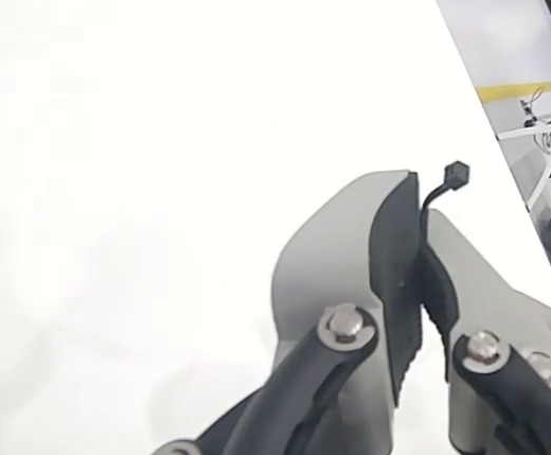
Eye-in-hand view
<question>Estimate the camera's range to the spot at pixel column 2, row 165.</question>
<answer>The spot at pixel column 2, row 165 sits about 10.1 inches away.</answer>
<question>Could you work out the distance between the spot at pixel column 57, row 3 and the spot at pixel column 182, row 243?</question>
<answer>My estimate is 5.7 inches.</answer>
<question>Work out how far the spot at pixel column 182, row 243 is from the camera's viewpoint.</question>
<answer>12.0 inches or so.</answer>
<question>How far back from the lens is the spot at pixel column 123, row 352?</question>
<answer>Maybe 10.3 inches.</answer>
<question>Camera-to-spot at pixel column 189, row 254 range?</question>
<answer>I'd say 12.0 inches.</answer>
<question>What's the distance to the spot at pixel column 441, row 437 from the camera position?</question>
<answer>About 15.9 inches from the camera.</answer>
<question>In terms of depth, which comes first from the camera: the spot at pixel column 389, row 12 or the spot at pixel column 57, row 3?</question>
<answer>the spot at pixel column 57, row 3</answer>
